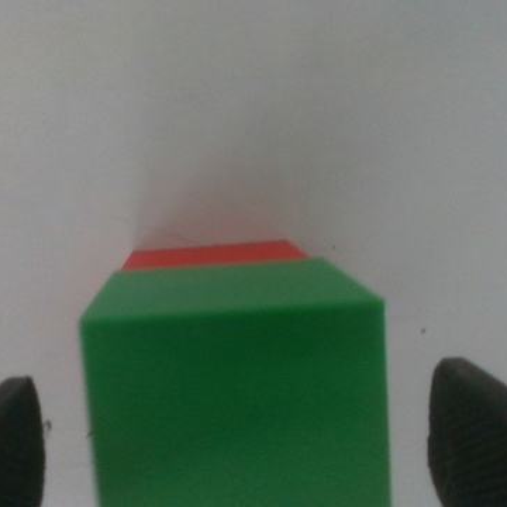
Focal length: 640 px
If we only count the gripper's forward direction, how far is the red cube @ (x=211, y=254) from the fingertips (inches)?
2.8 inches
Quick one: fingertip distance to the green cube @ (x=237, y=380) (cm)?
0.7 centimeters
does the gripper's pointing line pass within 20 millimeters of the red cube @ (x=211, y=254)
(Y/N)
Y
